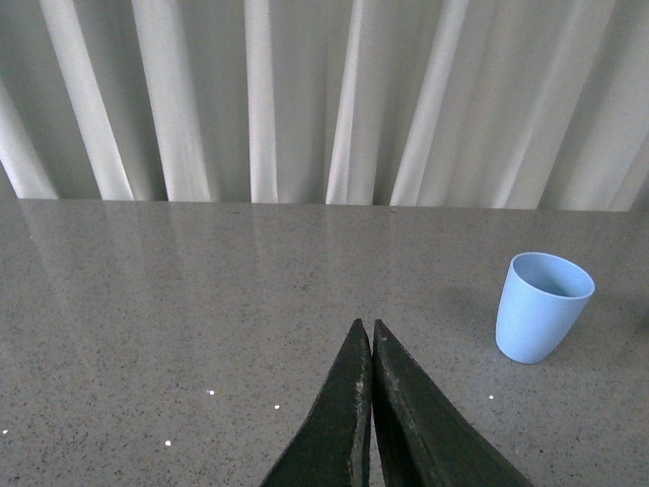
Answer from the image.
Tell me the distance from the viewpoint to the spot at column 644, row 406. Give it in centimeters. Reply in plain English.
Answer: The distance between the lens and the spot at column 644, row 406 is 39 centimeters.
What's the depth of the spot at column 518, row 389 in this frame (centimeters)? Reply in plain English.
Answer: The distance from the camera to the spot at column 518, row 389 is 40 centimeters.
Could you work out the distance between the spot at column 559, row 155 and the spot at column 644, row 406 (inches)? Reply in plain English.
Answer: Between the spot at column 559, row 155 and the spot at column 644, row 406, the distance is 18 inches.
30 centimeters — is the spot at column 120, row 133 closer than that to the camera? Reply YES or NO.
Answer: NO.
